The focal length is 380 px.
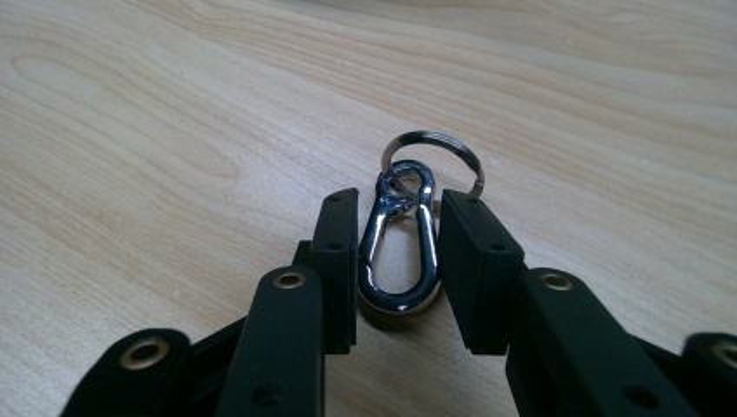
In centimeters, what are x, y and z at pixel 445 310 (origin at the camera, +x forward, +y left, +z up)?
(9.7, -2.0, -2.6)

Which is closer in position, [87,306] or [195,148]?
[87,306]

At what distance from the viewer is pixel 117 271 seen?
0.349ft

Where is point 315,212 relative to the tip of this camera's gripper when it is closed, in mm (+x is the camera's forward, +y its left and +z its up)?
(6, 25, 5)

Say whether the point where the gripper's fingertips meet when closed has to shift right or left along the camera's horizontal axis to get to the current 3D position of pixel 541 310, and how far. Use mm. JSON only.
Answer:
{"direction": "right", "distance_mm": 20}

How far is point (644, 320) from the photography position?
0.352ft

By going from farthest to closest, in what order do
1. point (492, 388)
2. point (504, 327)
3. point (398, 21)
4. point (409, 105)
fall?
point (398, 21), point (409, 105), point (492, 388), point (504, 327)

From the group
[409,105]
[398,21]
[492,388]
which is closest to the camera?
[492,388]

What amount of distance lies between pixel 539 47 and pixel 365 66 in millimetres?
76

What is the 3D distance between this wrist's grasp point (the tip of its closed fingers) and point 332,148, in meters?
0.038

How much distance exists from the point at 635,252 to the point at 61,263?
17.1 centimetres

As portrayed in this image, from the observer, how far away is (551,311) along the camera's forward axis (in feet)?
0.199

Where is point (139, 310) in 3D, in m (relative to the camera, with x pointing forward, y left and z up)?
(0.102, 0.062, -0.028)

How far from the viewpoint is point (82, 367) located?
94mm

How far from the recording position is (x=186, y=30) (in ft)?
0.504

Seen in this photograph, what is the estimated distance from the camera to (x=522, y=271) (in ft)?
0.232

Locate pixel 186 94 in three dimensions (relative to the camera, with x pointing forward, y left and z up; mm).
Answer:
(138, 66, 42)

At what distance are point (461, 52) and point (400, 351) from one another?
4.72 inches

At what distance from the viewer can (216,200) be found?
4.66 inches

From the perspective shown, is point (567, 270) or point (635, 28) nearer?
point (567, 270)

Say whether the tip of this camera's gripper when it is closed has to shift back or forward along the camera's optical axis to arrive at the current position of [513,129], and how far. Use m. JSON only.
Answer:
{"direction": "forward", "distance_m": 0.025}

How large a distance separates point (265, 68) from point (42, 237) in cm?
9.1

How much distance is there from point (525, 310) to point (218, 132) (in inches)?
4.39

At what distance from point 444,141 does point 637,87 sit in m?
0.103

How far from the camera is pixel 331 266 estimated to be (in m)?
0.073

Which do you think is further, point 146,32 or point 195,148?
point 146,32

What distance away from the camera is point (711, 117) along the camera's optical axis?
146mm
